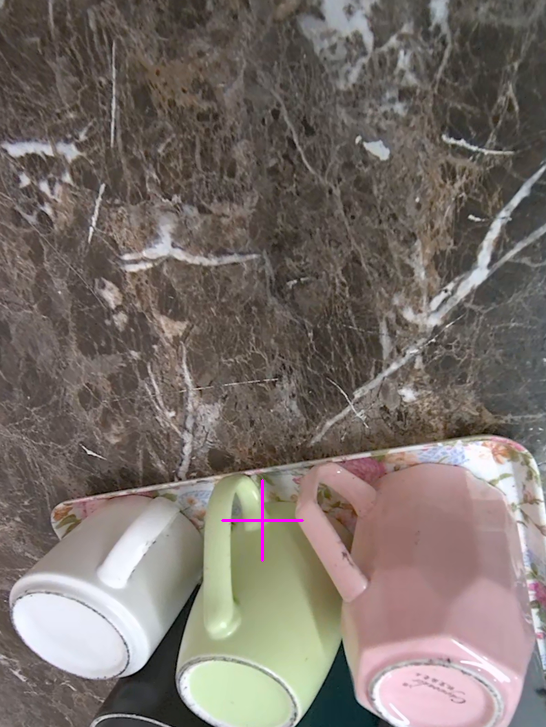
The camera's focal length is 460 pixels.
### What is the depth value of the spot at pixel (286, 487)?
It's roughly 276 millimetres from the lens.

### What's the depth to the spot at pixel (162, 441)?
Looks like 293 millimetres.

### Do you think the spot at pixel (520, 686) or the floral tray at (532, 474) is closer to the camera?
the spot at pixel (520, 686)

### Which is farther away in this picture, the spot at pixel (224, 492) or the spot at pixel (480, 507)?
The spot at pixel (224, 492), by depth.

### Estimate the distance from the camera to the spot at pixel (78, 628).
Maybe 243 millimetres.

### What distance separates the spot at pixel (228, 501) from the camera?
235 millimetres or so.

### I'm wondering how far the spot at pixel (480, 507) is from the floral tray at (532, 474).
Close to 33 millimetres.

